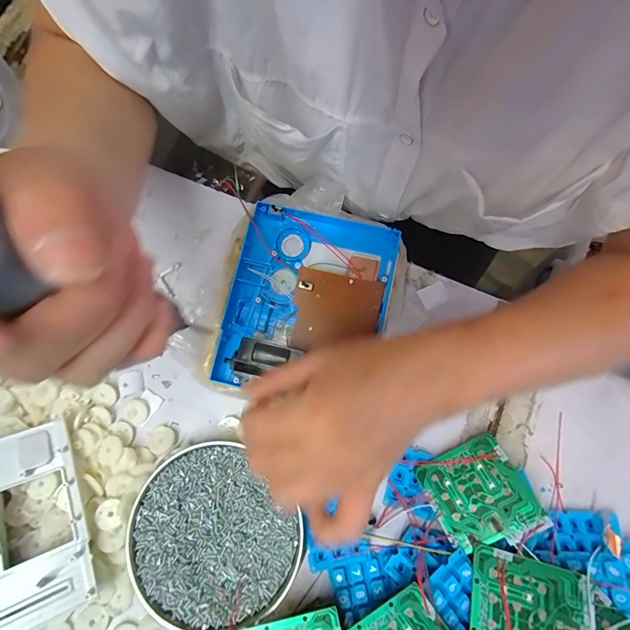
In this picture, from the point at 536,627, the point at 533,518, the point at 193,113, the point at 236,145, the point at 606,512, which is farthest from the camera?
the point at 236,145

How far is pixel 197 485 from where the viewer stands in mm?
301

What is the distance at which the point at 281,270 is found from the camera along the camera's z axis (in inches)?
12.78

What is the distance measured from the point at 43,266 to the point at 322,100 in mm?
254

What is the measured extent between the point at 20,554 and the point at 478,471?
0.378 m

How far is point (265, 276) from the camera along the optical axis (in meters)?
0.323

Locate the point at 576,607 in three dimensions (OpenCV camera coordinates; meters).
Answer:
(0.172, 0.193, 0.237)

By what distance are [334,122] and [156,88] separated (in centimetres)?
14.5

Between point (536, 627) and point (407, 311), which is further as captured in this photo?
point (407, 311)

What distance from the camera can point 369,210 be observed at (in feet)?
1.195

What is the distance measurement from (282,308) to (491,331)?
0.562 feet

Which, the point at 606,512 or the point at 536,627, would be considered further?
the point at 606,512

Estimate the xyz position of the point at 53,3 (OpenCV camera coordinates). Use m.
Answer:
(-0.168, -0.200, 0.231)

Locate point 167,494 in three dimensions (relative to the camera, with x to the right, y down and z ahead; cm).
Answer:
(-12.1, 14.6, 29.4)

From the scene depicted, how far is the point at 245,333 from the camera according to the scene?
0.314 meters

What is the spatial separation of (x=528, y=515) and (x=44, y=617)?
36.6 cm

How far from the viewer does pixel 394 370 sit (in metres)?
0.197

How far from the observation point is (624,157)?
0.245 meters

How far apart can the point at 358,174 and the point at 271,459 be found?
0.259 meters

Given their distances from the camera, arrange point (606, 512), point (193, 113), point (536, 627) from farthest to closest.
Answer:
point (193, 113), point (606, 512), point (536, 627)

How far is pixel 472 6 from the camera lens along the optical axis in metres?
0.199

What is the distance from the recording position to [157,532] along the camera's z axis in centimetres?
28.9
